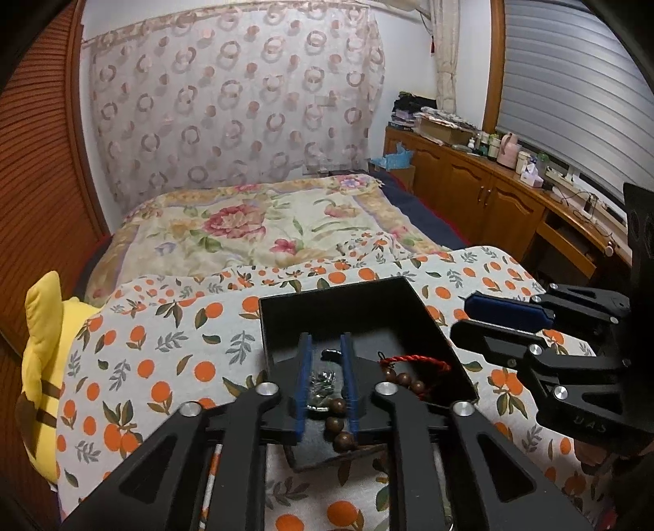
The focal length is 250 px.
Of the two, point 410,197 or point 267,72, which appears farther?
point 267,72

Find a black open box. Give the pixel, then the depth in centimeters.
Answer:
(360,302), 21.9 centimeters

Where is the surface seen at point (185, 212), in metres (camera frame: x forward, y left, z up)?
(0.985, 0.640, 0.298)

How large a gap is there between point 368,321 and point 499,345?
0.464 feet

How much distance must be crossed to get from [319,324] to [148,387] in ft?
0.58

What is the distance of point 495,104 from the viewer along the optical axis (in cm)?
121.6

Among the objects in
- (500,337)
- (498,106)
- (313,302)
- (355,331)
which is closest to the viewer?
(500,337)

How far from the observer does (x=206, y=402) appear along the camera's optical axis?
0.17 metres

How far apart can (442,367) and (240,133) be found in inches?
77.15

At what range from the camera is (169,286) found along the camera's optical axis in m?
0.51

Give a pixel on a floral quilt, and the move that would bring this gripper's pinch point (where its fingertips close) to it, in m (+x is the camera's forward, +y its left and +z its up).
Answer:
(254, 229), offset (0.782, 0.274, 0.220)

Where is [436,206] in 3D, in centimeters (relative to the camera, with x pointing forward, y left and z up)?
(164.8, -79.9, 52.4)

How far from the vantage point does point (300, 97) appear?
1536 millimetres

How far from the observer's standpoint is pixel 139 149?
1.30 m

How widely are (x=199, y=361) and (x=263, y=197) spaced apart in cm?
104.6

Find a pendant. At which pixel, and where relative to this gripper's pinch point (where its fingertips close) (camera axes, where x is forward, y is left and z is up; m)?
(323, 384), offset (0.062, 0.002, -0.052)

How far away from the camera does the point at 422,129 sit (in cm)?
156.2

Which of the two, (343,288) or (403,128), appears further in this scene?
(403,128)

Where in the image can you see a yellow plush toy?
[45,360]

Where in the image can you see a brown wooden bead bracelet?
(339, 425)

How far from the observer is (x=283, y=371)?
3.61 inches

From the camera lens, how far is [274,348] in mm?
212
